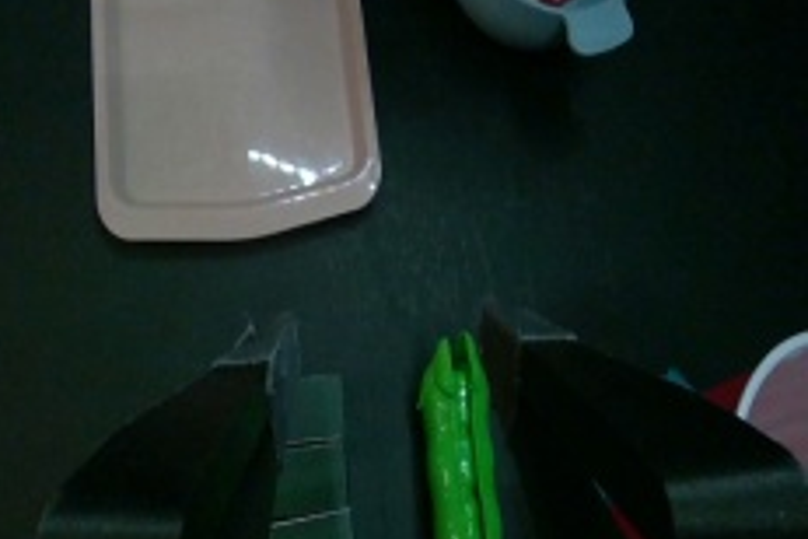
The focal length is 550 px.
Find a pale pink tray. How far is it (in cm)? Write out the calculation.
Pixel: (236, 99)
Edge pixels: (96, 33), (362, 26)
Apparent span = sqrt((362 - 96)**2 + (33 - 26)**2) = 266 px
Real span ~ 13.4 cm
Depth = focal length * real span / apparent span = 550 * 13.4 / 266 = 27.7 cm
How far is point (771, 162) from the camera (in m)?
0.326
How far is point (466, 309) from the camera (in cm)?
27.0
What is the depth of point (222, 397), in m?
0.100
